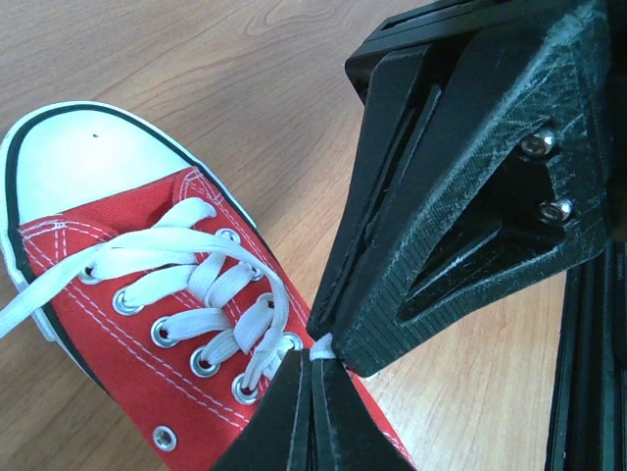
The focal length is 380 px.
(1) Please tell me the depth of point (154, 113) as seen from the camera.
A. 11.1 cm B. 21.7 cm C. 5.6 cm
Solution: B
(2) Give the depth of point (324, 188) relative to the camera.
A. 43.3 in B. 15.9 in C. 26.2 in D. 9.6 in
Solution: D
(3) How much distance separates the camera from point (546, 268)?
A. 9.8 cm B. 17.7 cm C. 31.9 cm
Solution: A
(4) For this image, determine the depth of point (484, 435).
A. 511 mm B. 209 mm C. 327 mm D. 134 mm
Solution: B
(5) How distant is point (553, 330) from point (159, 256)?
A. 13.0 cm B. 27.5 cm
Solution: B
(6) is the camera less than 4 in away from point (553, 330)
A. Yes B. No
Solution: B
